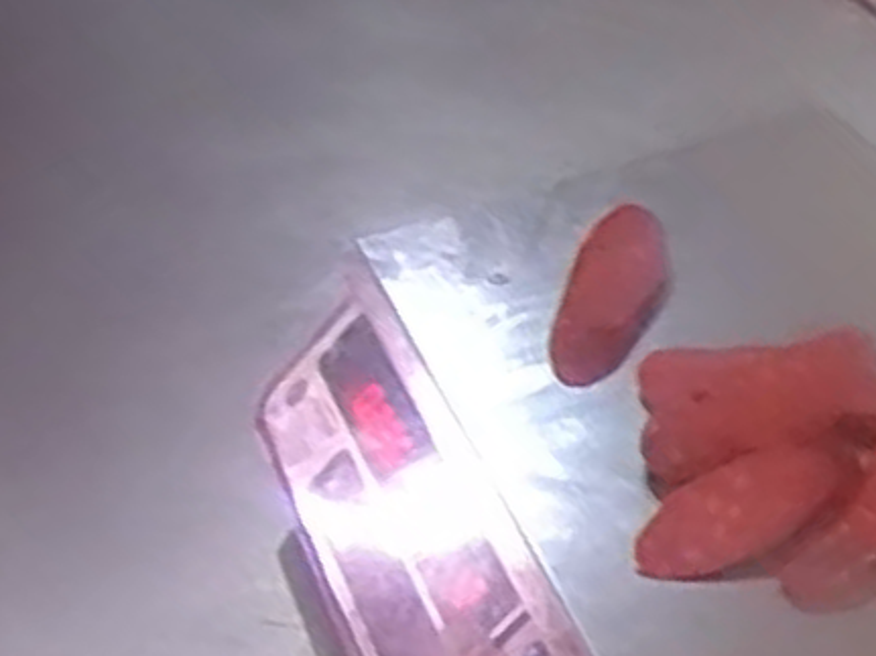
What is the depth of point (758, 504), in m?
0.500
